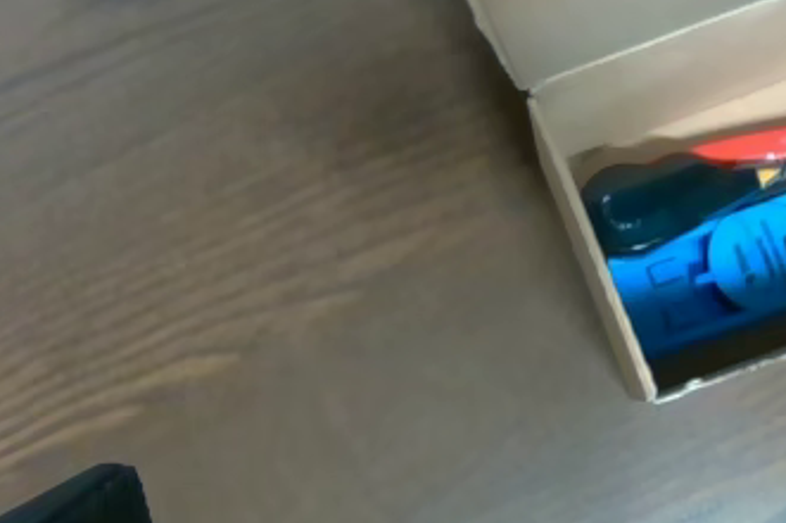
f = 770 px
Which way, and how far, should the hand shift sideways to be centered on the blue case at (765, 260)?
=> It's 12.9 centimeters to the right.
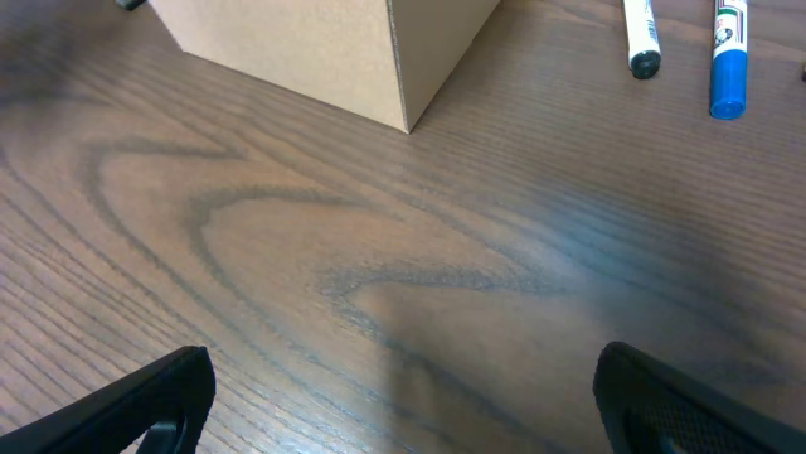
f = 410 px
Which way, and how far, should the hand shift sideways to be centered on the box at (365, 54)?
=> It's 1.7 centimeters to the left.
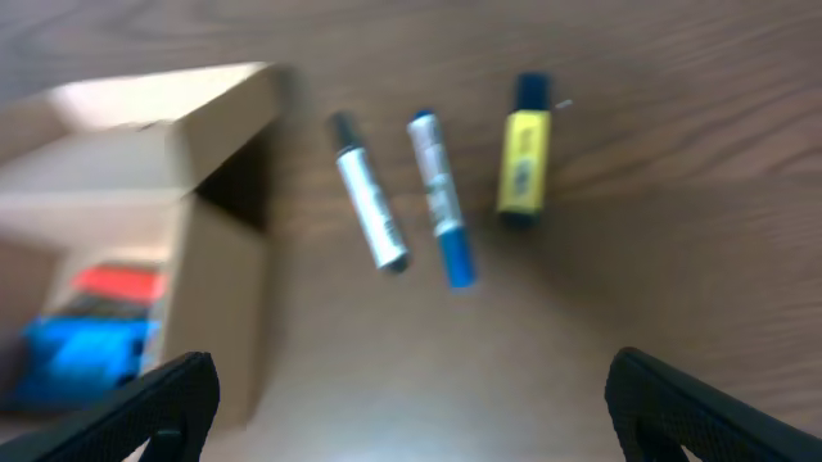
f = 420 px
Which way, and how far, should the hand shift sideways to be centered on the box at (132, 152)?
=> It's 19.4 centimeters to the left.
